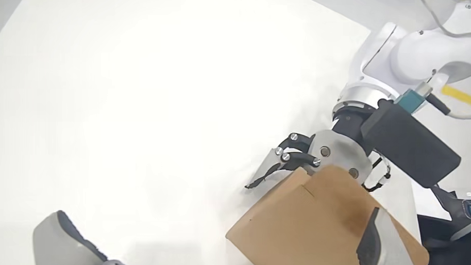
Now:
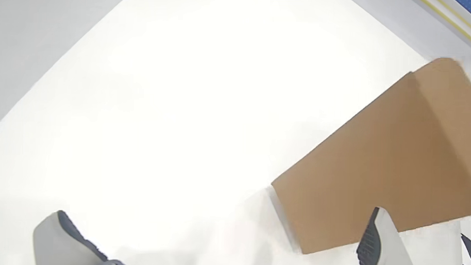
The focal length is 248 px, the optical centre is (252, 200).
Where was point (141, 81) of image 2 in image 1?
[13, 168]
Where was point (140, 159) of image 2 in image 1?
[32, 263]
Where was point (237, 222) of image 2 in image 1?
out of view
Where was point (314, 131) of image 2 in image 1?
[233, 155]
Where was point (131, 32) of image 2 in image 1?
out of view
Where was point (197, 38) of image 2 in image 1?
[71, 87]
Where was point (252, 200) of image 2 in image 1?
[173, 263]
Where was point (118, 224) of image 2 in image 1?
out of view
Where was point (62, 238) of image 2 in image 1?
on the gripper
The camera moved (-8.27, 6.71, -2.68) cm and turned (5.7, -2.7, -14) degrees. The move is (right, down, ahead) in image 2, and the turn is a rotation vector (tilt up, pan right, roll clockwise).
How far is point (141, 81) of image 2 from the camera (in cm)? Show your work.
Same point in image 1: (13, 168)
Lens distortion: too large to triangulate
Depth ≈ 25.9 cm
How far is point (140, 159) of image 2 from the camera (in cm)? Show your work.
Same point in image 1: (32, 263)
Lens distortion: too large to triangulate
Depth ≈ 23.5 cm
